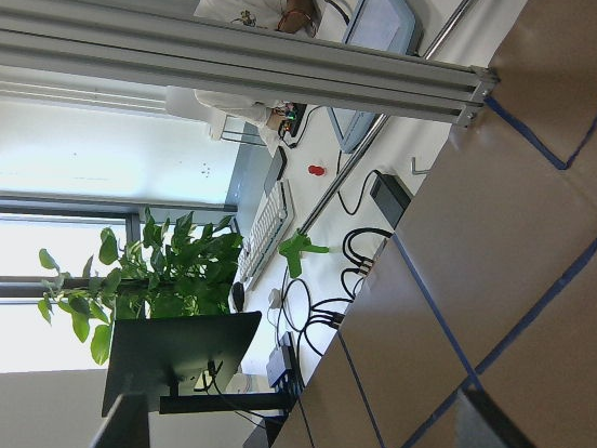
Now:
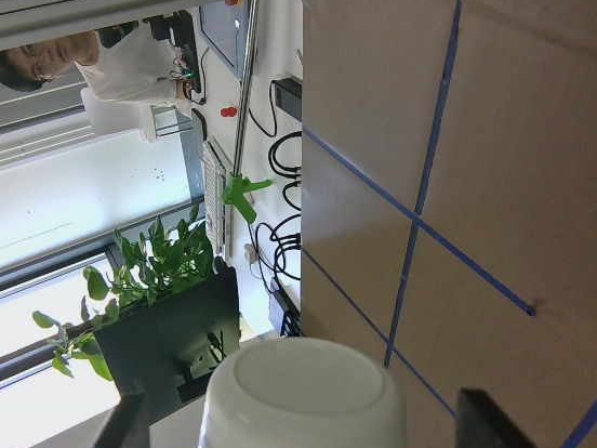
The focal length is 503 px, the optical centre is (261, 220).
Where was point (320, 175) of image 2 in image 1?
[390, 283]
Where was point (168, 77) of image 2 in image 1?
[266, 105]
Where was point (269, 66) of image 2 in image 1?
[377, 154]
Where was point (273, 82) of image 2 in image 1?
[375, 171]
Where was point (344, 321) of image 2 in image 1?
[350, 418]
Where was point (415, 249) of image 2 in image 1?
[459, 400]
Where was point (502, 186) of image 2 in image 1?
[576, 399]
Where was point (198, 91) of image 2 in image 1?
[293, 135]
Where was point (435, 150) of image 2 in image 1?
[522, 331]
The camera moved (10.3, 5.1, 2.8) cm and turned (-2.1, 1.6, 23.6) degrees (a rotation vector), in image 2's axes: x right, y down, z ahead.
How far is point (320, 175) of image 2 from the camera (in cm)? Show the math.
Match in image 1: (390, 283)
Lens distortion: small
Without the rotation = (390, 283) rotated by (2.1, -1.6, -23.6) degrees = (386, 211)
Shift in x = 386 - 320 = 66 px
Pixels from centre = 386 - 261 = 125 px
Depth = (focal length * move right - pixels from centre * move ahead) / shift = (503 * 10.3 - 125 * 2.8) / 66 = (5180.9 - 350) / 66 = 4830.9 / 66 = 73.2 cm
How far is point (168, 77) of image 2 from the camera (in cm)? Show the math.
Match in image 1: (266, 105)
Lens distortion: small
Without the rotation = (266, 105) rotated by (2.1, -1.6, -23.6) degrees = (202, 96)
Shift in x = 202 - 168 = 34 px
Pixels from centre = 202 - 261 = -59 px
Depth = (focal length * move right - pixels from centre * move ahead) / shift = (503 * 10.3 - (-59) * 2.8) / 34 = (5180.9 - (-165.2)) / 34 = 5346.1 / 34 = 157.2 cm
